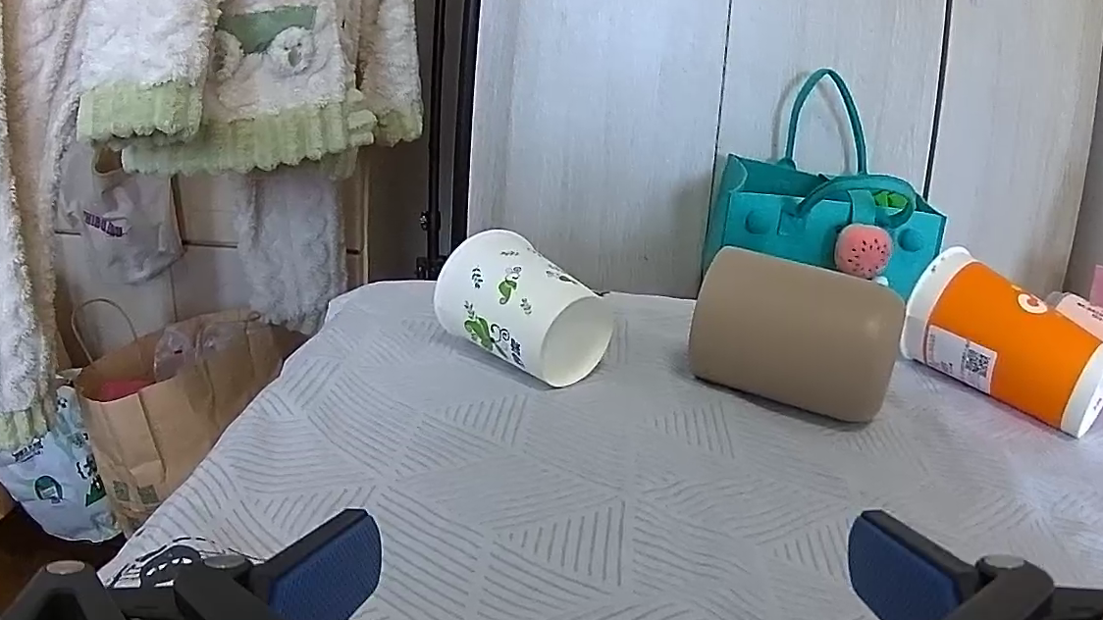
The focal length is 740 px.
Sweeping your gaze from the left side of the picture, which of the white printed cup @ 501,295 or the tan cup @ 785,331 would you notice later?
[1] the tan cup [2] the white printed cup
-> 1
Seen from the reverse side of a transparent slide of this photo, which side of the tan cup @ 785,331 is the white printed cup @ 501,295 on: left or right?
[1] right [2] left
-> 1
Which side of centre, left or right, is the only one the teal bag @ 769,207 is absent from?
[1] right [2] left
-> 2
